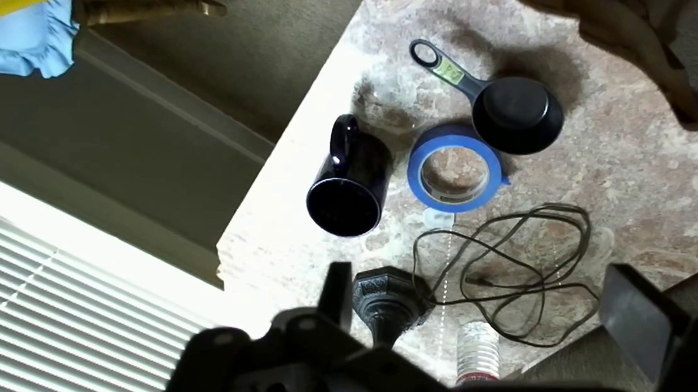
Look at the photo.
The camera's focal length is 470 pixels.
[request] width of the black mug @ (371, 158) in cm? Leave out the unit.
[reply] 7.3
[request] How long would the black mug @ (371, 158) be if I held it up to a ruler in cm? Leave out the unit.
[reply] 12.3
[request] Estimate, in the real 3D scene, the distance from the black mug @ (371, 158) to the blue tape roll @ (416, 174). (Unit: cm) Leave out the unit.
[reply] 5.9
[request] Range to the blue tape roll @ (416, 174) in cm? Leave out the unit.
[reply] 53.8
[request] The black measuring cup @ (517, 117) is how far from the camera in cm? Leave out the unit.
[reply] 49.7
